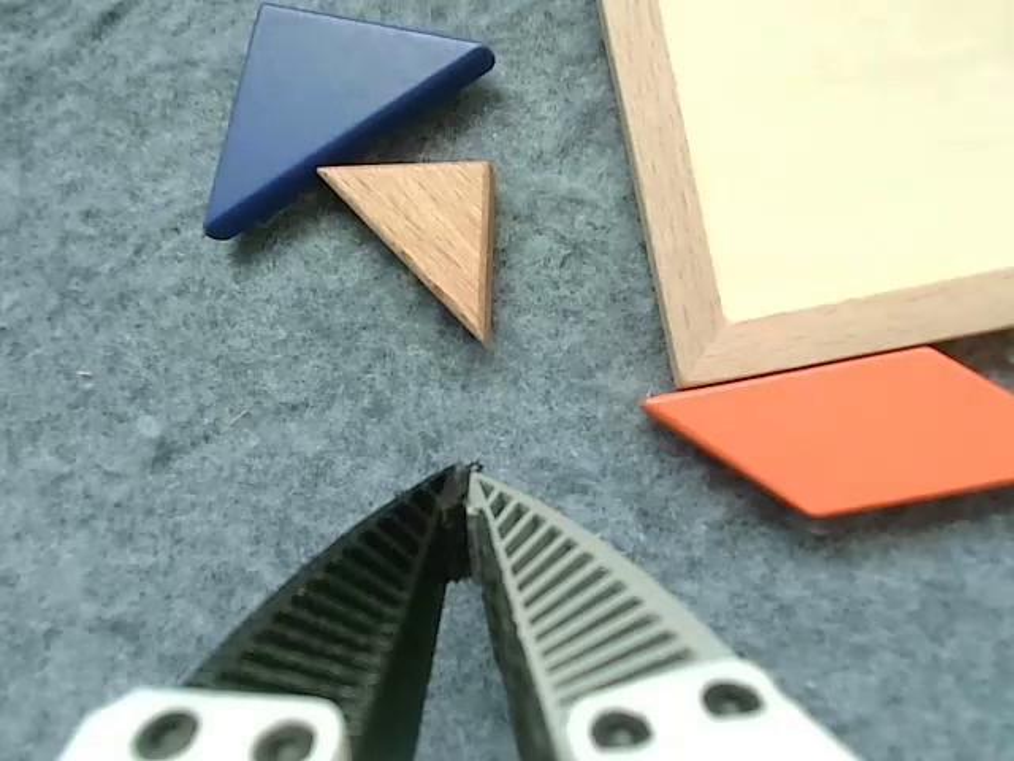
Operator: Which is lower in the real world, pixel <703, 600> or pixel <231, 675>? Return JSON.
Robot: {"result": "pixel <703, 600>"}
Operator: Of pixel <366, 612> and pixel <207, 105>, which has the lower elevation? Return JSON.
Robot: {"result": "pixel <207, 105>"}
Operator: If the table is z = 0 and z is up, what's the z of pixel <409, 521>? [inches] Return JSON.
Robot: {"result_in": 0.9}
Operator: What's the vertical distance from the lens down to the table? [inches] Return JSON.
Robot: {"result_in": 5.3}
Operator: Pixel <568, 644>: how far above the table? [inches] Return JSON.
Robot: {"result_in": 1.9}
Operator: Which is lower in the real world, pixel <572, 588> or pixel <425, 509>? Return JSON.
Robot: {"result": "pixel <425, 509>"}
